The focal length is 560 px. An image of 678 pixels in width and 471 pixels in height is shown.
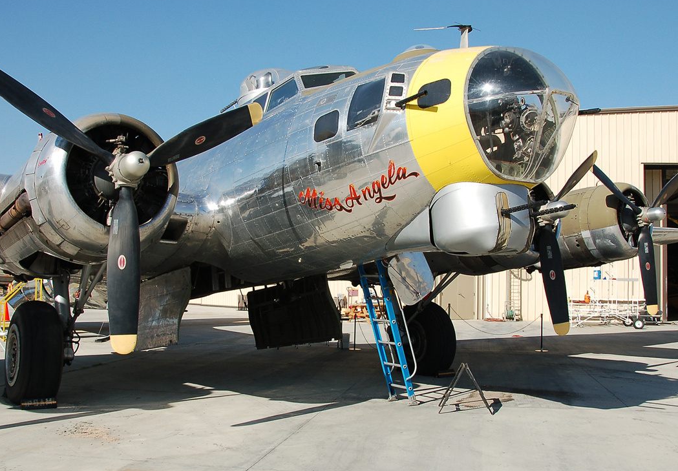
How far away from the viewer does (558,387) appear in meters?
8.40

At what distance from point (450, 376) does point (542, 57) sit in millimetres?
5531

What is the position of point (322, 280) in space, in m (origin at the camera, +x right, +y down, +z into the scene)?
(-0.26, 0.73, 8.94)

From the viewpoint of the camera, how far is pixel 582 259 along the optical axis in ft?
34.2

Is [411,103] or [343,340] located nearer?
[411,103]

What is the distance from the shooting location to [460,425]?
589 cm

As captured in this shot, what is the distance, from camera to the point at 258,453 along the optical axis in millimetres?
4747

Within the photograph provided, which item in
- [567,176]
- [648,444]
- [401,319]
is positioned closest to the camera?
[648,444]

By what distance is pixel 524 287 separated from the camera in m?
24.4

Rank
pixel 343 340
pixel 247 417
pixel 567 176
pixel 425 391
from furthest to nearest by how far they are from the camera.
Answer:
pixel 567 176, pixel 343 340, pixel 425 391, pixel 247 417

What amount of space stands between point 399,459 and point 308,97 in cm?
466

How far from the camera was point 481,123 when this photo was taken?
17.9 ft

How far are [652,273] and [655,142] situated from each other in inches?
615

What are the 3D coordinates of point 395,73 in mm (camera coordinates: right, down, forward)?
(627, -1789, 6140)

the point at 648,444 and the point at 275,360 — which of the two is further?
the point at 275,360

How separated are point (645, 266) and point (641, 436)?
5691 millimetres

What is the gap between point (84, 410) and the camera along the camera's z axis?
6.66 meters

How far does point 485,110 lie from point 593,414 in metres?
3.77

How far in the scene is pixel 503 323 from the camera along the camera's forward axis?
23.5 meters

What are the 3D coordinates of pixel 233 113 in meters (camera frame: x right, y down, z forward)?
(-1.26, -1.47, 6.67)

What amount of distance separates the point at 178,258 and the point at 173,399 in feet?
6.39

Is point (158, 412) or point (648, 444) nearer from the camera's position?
point (648, 444)

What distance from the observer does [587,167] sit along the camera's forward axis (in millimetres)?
6816
